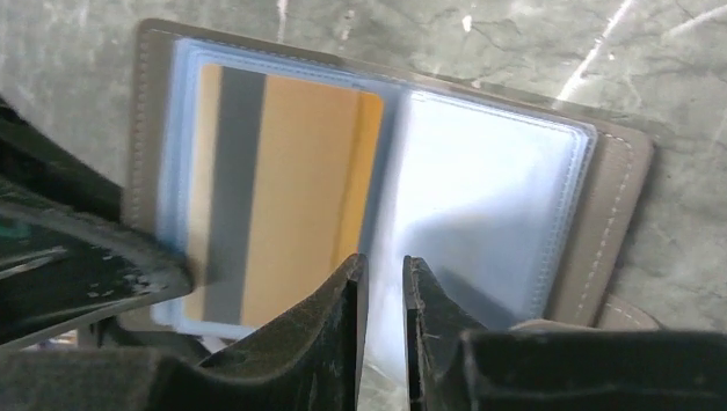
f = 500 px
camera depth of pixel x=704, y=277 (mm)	110
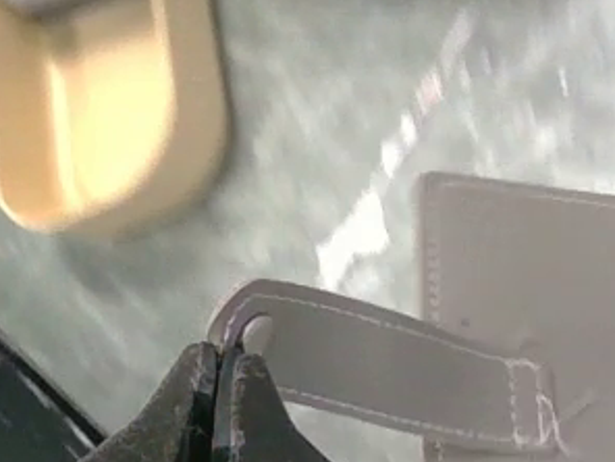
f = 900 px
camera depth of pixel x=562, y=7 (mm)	309
